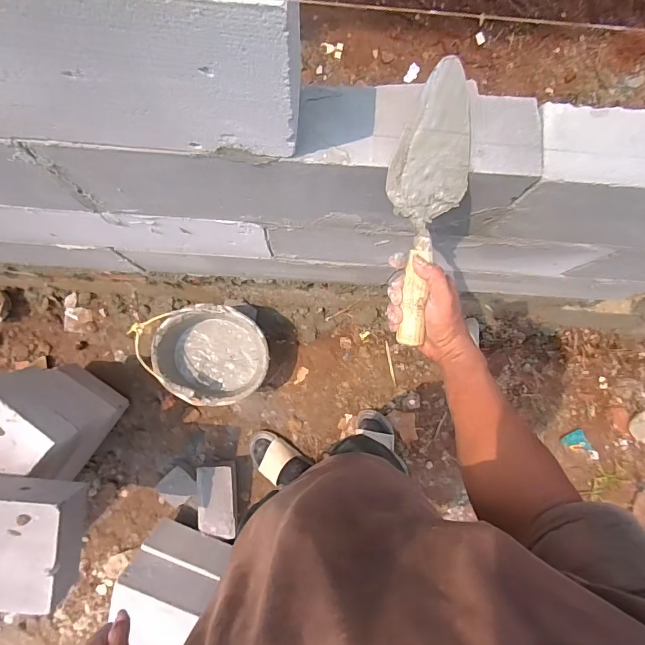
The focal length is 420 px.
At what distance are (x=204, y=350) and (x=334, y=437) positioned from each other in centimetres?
44.8

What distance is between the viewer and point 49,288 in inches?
46.73

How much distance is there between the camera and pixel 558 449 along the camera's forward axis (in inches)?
44.31

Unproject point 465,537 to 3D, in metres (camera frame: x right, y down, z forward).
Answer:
(0.091, 0.137, 0.267)

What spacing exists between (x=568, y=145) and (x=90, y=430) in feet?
3.716

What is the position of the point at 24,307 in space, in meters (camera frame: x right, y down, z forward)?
(-0.870, -0.042, 1.226)

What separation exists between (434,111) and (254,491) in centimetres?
109.5

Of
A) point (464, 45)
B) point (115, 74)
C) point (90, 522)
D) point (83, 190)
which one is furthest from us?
point (90, 522)

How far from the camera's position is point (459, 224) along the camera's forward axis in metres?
0.623

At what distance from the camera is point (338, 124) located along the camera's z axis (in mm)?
486

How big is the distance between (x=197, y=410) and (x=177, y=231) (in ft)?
2.130

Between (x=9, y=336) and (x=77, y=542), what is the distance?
0.730 meters

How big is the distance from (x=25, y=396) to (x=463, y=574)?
3.117 ft

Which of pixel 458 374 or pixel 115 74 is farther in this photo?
pixel 458 374

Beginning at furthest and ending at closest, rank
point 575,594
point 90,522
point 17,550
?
point 90,522 > point 17,550 > point 575,594

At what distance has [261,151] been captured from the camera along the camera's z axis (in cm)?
46.4

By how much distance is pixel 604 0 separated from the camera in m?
1.032

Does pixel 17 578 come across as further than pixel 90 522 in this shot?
No

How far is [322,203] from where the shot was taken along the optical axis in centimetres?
59.4

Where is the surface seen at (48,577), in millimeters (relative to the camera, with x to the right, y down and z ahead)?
(-479, 444, 732)

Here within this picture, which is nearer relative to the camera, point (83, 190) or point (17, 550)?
point (83, 190)

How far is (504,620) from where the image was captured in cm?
20.2

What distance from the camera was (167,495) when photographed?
3.942 feet
